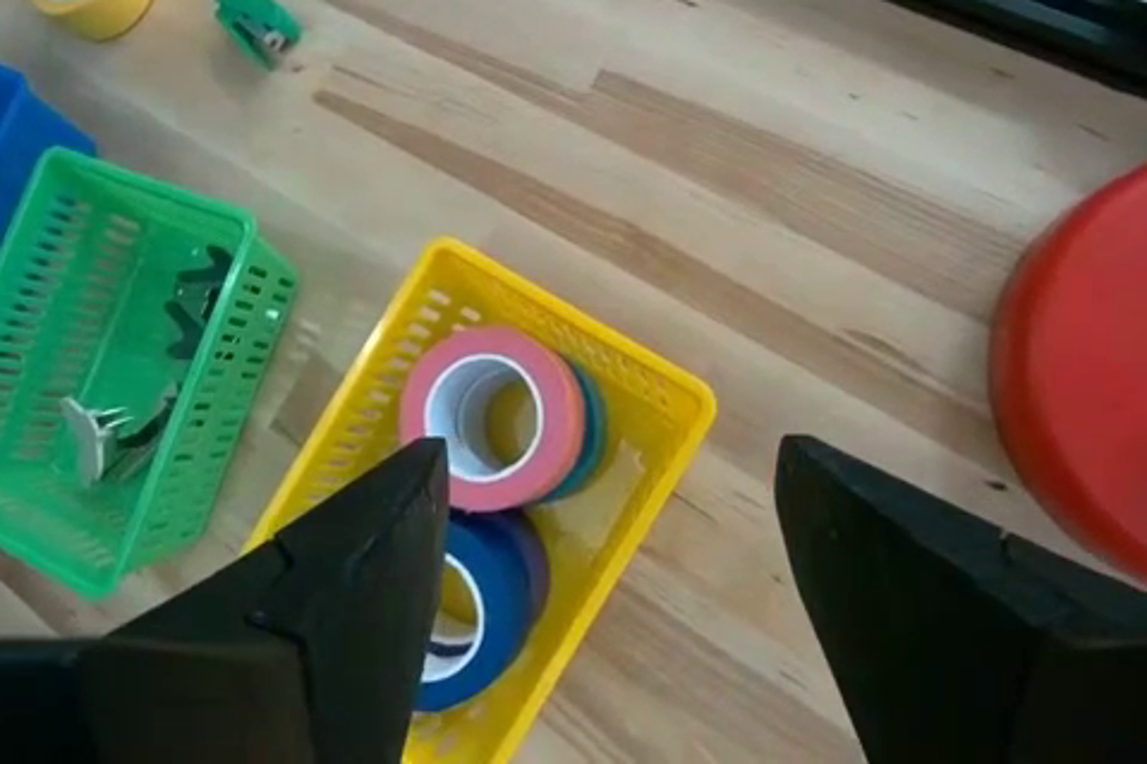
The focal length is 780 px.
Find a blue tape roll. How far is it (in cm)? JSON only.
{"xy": [484, 561], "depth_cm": 25.0}
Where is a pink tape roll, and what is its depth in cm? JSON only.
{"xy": [484, 358], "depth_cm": 26.1}
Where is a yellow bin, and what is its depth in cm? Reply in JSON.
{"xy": [458, 293], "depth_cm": 28.8}
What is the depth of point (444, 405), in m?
0.274
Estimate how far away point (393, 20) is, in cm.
35.4
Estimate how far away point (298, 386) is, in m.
0.336
